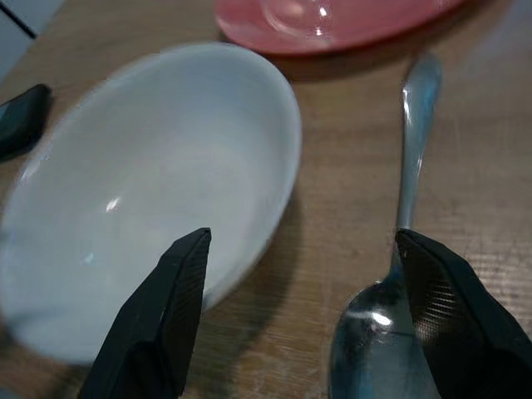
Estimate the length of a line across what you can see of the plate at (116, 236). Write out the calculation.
Actual size ~ 14.8 cm
Endpoints: (22, 342), (272, 65)
Size in the image = sqrt((272 - 22)**2 + (342 - 65)**2) = 373 px
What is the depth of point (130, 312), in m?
0.071
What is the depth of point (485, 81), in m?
0.159
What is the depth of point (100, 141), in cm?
18.8
